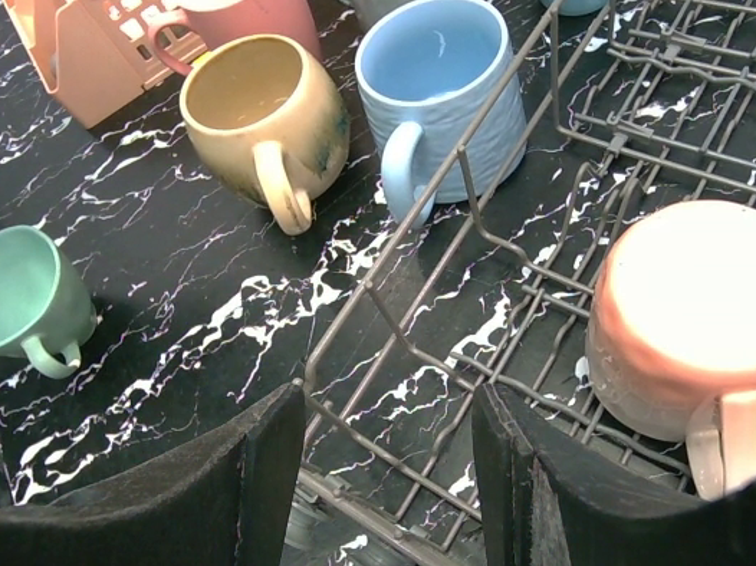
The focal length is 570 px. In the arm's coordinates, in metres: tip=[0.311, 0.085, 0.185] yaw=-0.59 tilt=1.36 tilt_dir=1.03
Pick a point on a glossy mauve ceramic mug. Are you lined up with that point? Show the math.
Glossy mauve ceramic mug: pixel (707, 313)
Where the gripper would land if lowered vertically: (468, 505)
Error right in the picture ≈ 0.105 m
Error up in the picture ≈ 0.046 m
Picture right, in the arm's axes = (cos(yaw), sin(yaw)) = (cos(-0.59), sin(-0.59)) = (0.831, -0.556)
Picture up, in the arm's axes = (-sin(yaw), cos(yaw)) = (0.556, 0.831)
Move = error right × picture right + error up × picture up = 0.105 × (0.831, -0.556) + 0.046 × (0.556, 0.831) = (0.113, -0.020) m
New position = tip + move = (0.311, 0.085) + (0.113, -0.020) = (0.424, 0.065) m
Length of the move = √(0.113² + (-0.020)²) = 0.115 m
Lined up (within 0.02 m)? 0.115 ≥ 0.02, so no
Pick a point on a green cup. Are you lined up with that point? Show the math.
Green cup: pixel (23, 296)
Where the gripper would land if lowered vertically: (468, 505)
Error right in the picture ≈ -0.311 m
Error up in the picture ≈ 0.155 m
Picture right, in the arm's axes = (cos(yaw), sin(yaw)) = (cos(-0.59), sin(-0.59)) = (0.831, -0.556)
Picture up, in the arm's axes = (-sin(yaw), cos(yaw)) = (0.556, 0.831)
Move = error right × picture right + error up × picture up = -0.311 × (0.831, -0.556) + 0.155 × (0.556, 0.831) = (-0.172, 0.302) m
New position = tip + move = (0.311, 0.085) + (-0.172, 0.302) = (0.139, 0.387) m
Length of the move = √((-0.172)² + 0.302²) = 0.348 m
Lined up (within 0.02 m)? 0.348 ≥ 0.02, so no
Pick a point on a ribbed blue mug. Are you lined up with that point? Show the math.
Ribbed blue mug: pixel (433, 59)
Where the gripper would land if lowered vertically: (468, 505)
Error right in the picture ≈ -0.002 m
Error up in the picture ≈ 0.272 m
Picture right, in the arm's axes = (cos(yaw), sin(yaw)) = (cos(-0.59), sin(-0.59)) = (0.831, -0.556)
Picture up, in the arm's axes = (-sin(yaw), cos(yaw)) = (0.556, 0.831)
Move = error right × picture right + error up × picture up = -0.002 × (0.831, -0.556) + 0.272 × (0.556, 0.831) = (0.150, 0.227) m
New position = tip + move = (0.311, 0.085) + (0.150, 0.227) = (0.461, 0.312) m
Length of the move = √(0.150² + 0.227²) = 0.272 m
Lined up (within 0.02 m)? 0.272 ≥ 0.02, so no
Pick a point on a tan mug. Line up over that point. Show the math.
Tan mug: pixel (289, 163)
Where the gripper would land if lowered vertically: (468, 505)
Error right in the picture ≈ -0.092 m
Error up in the picture ≈ 0.196 m
Picture right, in the arm's axes = (cos(yaw), sin(yaw)) = (cos(-0.59), sin(-0.59)) = (0.831, -0.556)
Picture up, in the arm's axes = (-sin(yaw), cos(yaw)) = (0.556, 0.831)
Move = error right × picture right + error up × picture up = -0.092 × (0.831, -0.556) + 0.196 × (0.556, 0.831) = (0.033, 0.214) m
New position = tip + move = (0.311, 0.085) + (0.033, 0.214) = (0.344, 0.299) m
Length of the move = √(0.033² + 0.214²) = 0.217 m
Already lined up (within 0.02 m)? 0.217 ≥ 0.02, so no
